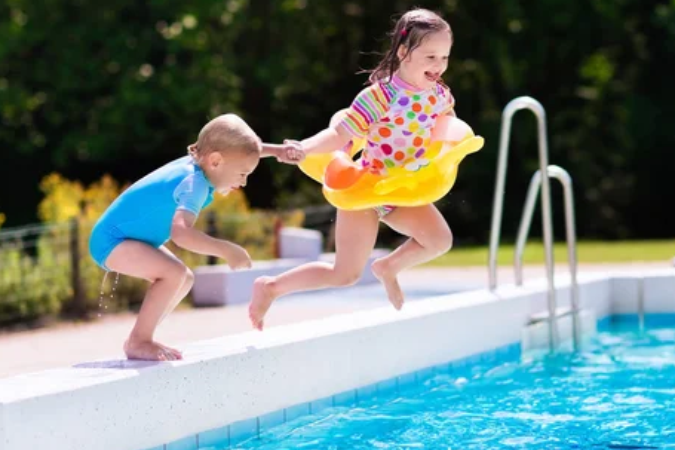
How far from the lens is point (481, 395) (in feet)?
23.7

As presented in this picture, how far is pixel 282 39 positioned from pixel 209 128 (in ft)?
79.1

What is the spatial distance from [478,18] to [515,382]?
21.5m

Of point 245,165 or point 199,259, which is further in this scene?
point 199,259

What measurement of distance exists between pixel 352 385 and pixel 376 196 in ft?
3.66

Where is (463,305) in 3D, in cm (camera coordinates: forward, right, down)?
(836, 79, 50)

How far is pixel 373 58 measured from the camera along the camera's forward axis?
27.2 meters

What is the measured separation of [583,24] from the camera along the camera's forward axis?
2825 centimetres

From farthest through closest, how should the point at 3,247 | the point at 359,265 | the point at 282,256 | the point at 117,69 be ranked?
1. the point at 117,69
2. the point at 282,256
3. the point at 3,247
4. the point at 359,265

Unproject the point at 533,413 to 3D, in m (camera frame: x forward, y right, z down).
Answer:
(6.57, 0.96, 0.93)

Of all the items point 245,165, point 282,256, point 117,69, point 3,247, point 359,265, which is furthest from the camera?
point 117,69

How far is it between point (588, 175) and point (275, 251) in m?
14.1

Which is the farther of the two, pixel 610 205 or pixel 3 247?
pixel 610 205

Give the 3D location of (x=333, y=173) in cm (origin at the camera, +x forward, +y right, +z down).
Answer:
(662, -2, -26)

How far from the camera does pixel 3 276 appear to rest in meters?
11.1

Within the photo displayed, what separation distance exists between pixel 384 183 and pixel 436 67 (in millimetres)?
611

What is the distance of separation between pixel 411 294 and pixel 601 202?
15.6 meters

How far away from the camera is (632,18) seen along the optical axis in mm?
29038

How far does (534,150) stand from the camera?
89.8ft

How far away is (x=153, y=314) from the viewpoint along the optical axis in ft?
18.5

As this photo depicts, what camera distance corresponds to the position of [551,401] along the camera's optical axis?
6920 mm

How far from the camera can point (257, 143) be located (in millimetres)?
5613

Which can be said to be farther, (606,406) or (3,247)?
(3,247)
